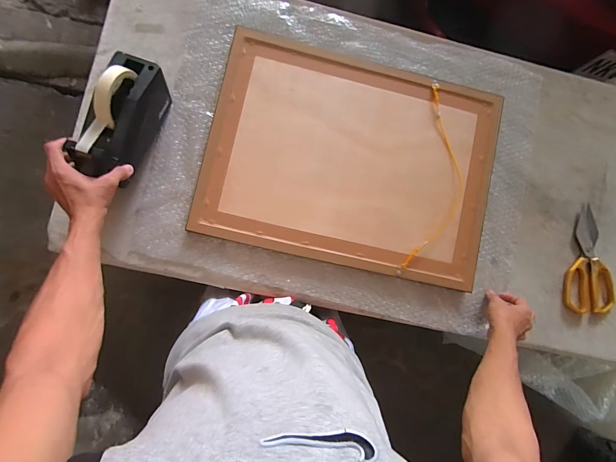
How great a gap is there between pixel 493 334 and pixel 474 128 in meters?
0.41

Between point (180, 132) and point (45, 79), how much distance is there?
1.21 meters

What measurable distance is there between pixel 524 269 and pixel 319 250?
1.427 ft

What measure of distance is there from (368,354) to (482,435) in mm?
1121

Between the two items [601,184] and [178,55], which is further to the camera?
[601,184]

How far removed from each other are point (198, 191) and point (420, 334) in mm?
1142

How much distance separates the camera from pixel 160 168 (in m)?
0.59

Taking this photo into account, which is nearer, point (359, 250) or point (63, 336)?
point (63, 336)

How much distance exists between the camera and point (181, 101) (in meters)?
0.61

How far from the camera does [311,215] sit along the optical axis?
62.1 centimetres

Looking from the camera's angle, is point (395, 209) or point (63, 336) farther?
point (395, 209)

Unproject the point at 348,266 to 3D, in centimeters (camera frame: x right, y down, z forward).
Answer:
(7.8, 7.0, 61.0)

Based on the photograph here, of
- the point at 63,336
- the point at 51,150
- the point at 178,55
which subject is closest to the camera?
the point at 63,336

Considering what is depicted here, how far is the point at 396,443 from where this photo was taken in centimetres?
132.2

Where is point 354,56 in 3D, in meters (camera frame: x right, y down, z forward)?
(0.095, -0.362, 0.647)

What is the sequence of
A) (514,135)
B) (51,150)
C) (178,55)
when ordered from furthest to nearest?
(514,135), (178,55), (51,150)

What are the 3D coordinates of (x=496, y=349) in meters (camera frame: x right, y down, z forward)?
(0.301, 0.191, 0.502)

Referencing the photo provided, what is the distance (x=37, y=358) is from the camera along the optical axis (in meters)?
0.30

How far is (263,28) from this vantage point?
0.63 m

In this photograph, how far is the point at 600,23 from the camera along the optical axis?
90.9cm

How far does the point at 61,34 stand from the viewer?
1.36m

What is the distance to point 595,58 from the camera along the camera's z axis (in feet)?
3.27

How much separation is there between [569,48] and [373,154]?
87.3 centimetres
